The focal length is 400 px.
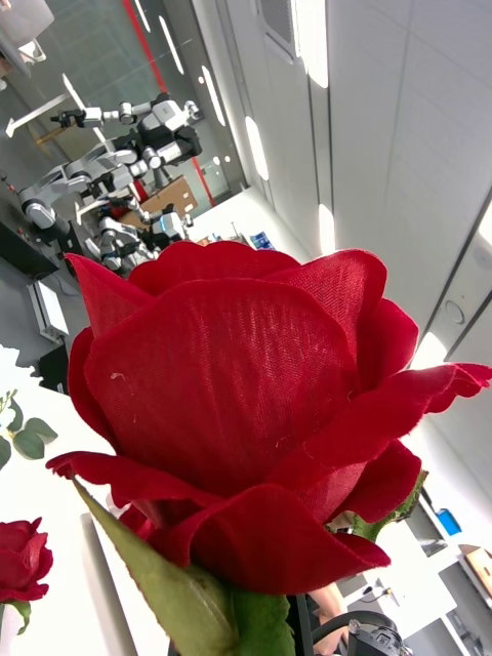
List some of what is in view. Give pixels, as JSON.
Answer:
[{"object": "rose", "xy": [247, 411]}]

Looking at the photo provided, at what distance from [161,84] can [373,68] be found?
4044mm

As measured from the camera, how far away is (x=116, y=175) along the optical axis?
2529mm

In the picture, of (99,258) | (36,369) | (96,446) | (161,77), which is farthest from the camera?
(161,77)

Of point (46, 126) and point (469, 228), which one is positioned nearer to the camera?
point (469, 228)

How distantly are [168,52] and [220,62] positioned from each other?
74.9 centimetres

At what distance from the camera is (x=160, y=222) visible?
3854 mm

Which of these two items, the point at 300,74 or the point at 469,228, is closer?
the point at 469,228

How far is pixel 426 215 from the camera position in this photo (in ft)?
10.922

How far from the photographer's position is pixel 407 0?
2.396 m

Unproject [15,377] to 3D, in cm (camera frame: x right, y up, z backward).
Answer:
(-21.0, -4.6, -36.7)

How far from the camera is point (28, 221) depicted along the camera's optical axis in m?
2.662

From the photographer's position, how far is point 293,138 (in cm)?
493.9

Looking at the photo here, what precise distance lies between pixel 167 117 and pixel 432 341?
11.459 ft

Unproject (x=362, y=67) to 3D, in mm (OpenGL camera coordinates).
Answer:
(924, 2040, -3102)

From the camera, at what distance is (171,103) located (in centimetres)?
257.0

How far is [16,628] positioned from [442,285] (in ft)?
12.776

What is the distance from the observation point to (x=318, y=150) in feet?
14.719
